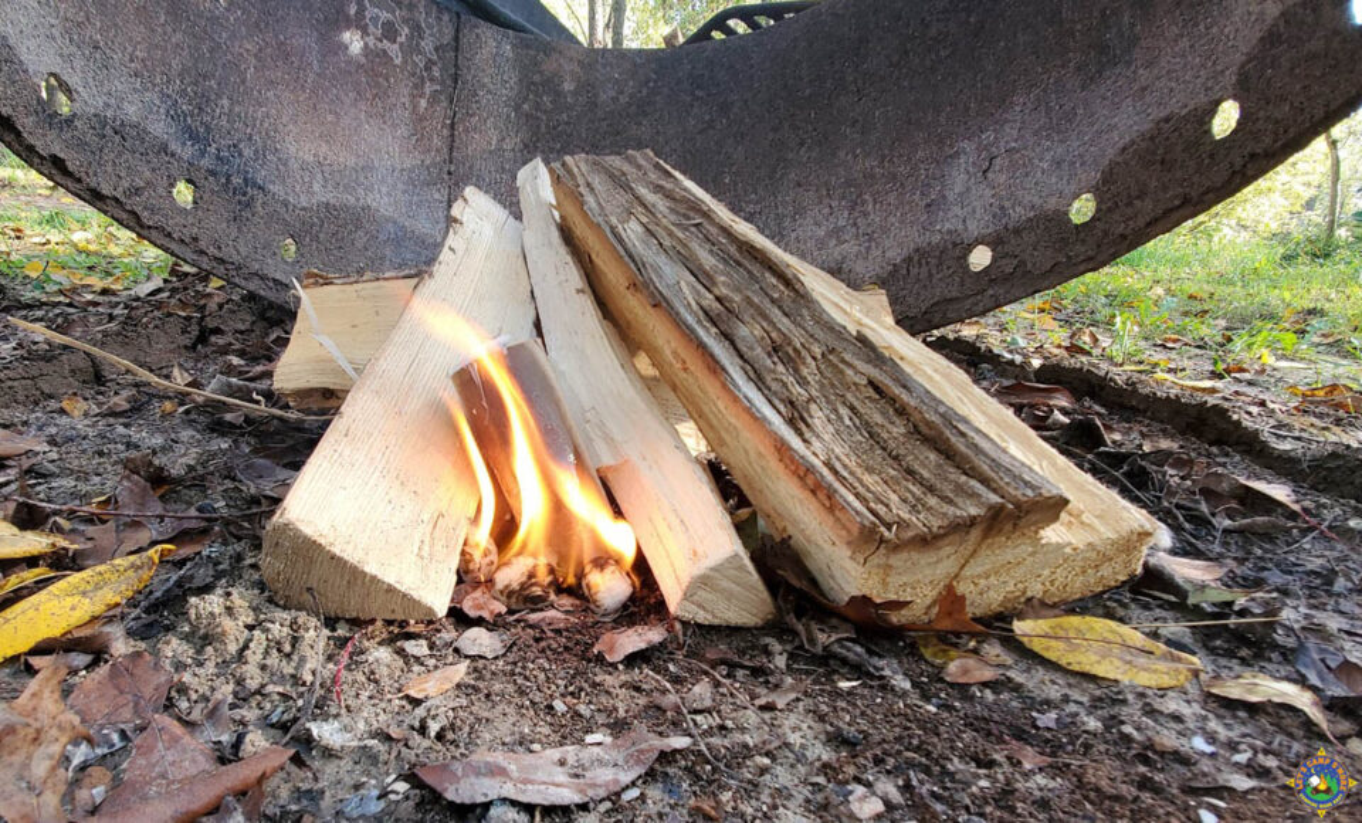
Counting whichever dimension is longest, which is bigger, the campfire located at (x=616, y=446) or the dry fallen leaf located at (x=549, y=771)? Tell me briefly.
The campfire, at its longest.
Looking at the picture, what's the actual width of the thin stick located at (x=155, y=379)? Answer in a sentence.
I'd put it at 0.006 meters.
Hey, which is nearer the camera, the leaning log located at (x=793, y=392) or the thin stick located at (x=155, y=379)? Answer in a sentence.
The leaning log is in front.
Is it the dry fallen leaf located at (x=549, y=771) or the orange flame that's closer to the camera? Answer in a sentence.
The dry fallen leaf is the nearer one.
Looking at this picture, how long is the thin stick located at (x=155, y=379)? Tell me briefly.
0.216 meters, roughly.
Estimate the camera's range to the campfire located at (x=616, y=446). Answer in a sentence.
I'd say 0.505 meters.
